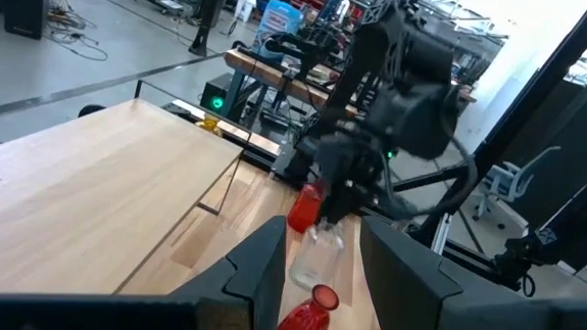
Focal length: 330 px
Operator: What's the distance from my viewpoint to the spot at 409,113? Give it in millimetres. Answer in JSON.
Robot: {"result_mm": 336}
Operator: quick check: the spot at 138,69 or the spot at 294,329 closer to cam? Answer in JSON.
Robot: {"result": "spot at 294,329"}
Operator: Is the spot at 263,100 more distant from the camera than 1000 millimeters? Answer in JSON.
Robot: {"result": true}
Operator: Estimate the real-world distance between the spot at 522,116 and the spot at 302,68. Give it in millimetres. Answer in JSON.
Robot: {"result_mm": 1308}
